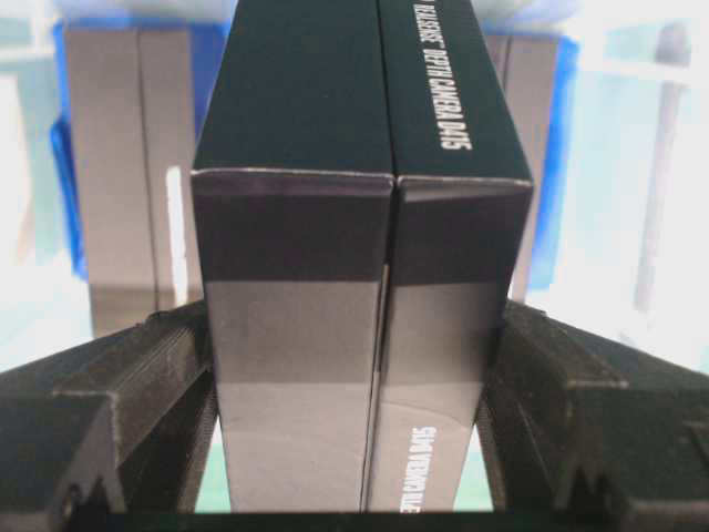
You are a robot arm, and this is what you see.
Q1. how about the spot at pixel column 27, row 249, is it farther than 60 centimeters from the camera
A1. no

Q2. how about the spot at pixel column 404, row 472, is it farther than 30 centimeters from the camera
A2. no

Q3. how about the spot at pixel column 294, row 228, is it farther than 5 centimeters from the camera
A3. yes

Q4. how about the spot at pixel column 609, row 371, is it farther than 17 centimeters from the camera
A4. no

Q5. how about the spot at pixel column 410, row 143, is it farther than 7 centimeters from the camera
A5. yes

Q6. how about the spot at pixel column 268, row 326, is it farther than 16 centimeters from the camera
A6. no

